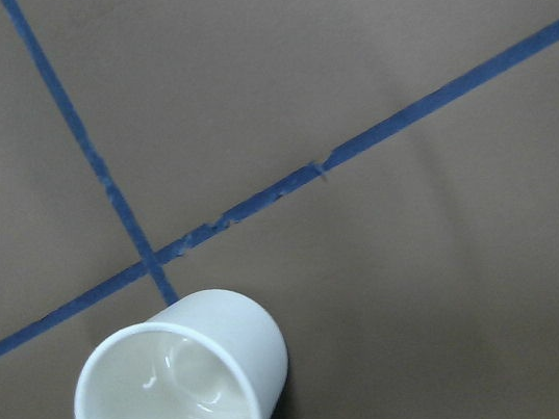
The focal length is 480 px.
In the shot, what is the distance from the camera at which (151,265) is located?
1.036 ft

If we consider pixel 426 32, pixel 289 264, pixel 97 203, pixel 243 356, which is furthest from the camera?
pixel 97 203

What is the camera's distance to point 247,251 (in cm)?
30.1

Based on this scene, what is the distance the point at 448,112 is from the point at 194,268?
7.10 inches

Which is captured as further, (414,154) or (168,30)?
(168,30)

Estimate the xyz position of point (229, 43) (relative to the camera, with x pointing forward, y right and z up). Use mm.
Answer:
(292, -30, 101)

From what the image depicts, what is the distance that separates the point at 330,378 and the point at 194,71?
0.684ft

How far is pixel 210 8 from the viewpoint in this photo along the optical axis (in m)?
0.293

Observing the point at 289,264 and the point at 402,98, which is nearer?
the point at 402,98

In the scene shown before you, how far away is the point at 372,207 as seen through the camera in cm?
28.3

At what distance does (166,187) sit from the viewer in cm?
30.9

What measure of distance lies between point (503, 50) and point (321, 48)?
0.328 feet

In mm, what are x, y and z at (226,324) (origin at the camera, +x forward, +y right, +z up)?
(246, -27, -59)

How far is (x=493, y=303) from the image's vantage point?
0.897ft

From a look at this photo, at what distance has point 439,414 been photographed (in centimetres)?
28.5

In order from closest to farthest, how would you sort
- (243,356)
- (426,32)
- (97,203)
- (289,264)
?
(243,356) < (426,32) < (289,264) < (97,203)

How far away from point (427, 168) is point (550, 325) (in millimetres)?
111

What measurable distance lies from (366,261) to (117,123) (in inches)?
7.15

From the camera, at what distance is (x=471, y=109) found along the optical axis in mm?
267

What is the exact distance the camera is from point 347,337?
0.293m

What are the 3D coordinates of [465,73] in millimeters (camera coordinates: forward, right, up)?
(266, 103, 76)

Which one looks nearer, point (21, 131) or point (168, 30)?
point (168, 30)

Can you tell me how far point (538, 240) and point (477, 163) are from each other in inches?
2.13
